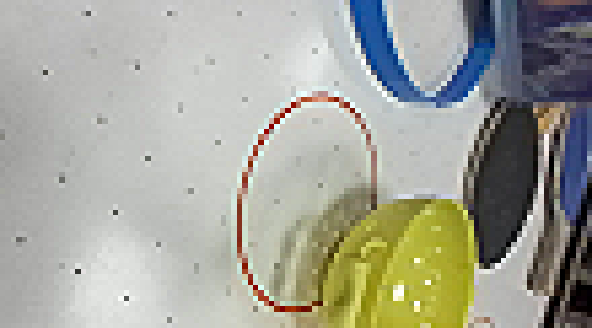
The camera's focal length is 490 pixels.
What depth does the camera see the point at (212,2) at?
Approximately 20.5 cm.
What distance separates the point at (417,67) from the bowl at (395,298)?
About 15.3 cm, straight-line.
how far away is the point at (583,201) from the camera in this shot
72.1 cm, roughly.
